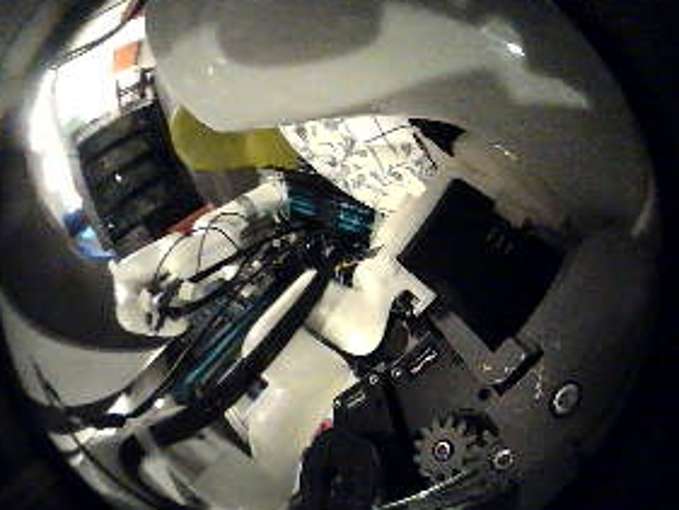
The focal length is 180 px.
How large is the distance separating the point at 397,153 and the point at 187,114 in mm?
890

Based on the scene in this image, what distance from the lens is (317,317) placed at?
0.966ft

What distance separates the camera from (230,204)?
0.498 m

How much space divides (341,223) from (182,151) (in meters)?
0.874

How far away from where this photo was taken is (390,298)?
0.960 feet

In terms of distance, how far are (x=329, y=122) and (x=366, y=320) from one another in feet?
1.284

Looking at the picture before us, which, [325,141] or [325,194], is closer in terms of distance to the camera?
[325,141]

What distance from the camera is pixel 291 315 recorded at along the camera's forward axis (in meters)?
0.260

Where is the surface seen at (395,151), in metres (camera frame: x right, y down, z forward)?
(0.108, -0.196, 0.311)

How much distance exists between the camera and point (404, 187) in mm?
348

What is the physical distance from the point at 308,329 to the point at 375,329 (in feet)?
0.373

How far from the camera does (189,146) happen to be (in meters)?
0.616

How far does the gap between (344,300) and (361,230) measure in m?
0.303

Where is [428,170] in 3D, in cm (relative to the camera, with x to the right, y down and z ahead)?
(16.8, -15.5, 30.3)

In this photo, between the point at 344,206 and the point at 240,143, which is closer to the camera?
the point at 344,206

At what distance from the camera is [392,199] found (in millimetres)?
379

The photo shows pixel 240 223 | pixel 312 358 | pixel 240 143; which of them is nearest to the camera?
pixel 312 358

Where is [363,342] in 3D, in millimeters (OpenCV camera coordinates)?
(40, 140, 278)

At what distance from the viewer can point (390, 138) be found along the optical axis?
27.0 centimetres

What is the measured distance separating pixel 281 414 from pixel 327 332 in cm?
16.6

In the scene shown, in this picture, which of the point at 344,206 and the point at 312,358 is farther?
the point at 344,206

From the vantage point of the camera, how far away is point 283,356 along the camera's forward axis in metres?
0.260

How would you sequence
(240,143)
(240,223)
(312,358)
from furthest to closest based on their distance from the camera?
(240,143) > (240,223) > (312,358)
